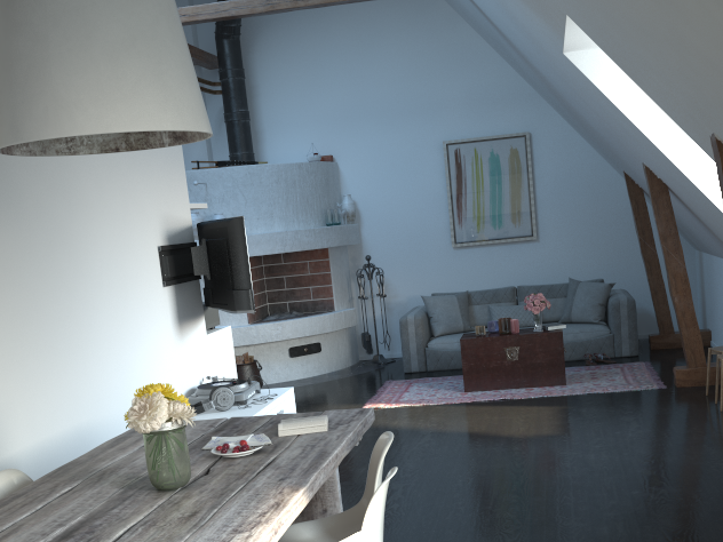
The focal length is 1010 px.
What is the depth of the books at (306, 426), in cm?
429.8
